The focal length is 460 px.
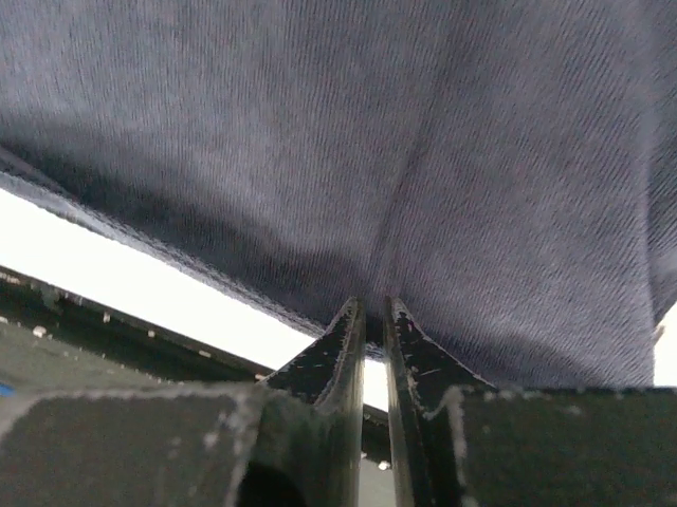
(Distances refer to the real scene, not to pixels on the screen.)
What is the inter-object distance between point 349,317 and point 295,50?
0.238 ft

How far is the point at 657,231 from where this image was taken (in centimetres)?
11.6

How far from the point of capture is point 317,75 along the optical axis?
0.403 feet

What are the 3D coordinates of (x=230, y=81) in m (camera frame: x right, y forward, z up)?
(-0.031, 0.132, 0.049)

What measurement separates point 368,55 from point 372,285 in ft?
0.231

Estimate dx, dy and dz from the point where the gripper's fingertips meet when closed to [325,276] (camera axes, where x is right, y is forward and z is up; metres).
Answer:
(-0.016, 0.006, 0.010)

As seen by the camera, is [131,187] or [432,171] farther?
[131,187]

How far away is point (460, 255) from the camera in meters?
0.136

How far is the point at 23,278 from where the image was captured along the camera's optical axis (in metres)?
0.219

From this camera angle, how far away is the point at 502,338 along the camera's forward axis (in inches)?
5.65

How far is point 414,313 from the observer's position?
0.149 meters

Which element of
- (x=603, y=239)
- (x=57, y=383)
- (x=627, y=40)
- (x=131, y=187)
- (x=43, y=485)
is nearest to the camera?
(x=43, y=485)

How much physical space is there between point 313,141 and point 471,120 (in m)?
0.045

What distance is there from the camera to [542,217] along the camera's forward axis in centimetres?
12.3

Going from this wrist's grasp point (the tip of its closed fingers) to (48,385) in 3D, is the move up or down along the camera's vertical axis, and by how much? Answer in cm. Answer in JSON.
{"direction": "down", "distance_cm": 5.2}

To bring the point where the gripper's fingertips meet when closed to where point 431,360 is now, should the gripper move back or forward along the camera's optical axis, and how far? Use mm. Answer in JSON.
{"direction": "back", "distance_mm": 59}

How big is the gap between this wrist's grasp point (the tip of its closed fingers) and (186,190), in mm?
74

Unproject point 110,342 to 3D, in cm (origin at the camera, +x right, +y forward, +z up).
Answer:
(-10.8, 22.6, -4.3)

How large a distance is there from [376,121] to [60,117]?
0.107m

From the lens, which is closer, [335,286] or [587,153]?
[587,153]

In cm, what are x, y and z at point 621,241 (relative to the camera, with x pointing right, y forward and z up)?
(7.7, 11.8, 0.3)

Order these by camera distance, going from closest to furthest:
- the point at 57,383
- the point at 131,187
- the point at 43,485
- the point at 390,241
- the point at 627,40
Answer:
1. the point at 43,485
2. the point at 627,40
3. the point at 390,241
4. the point at 131,187
5. the point at 57,383

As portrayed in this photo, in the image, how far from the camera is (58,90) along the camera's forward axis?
0.152 m

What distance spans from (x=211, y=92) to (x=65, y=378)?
190 mm

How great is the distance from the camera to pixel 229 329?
0.650 ft

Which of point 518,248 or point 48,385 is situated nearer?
point 518,248

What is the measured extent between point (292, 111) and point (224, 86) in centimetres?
2.1
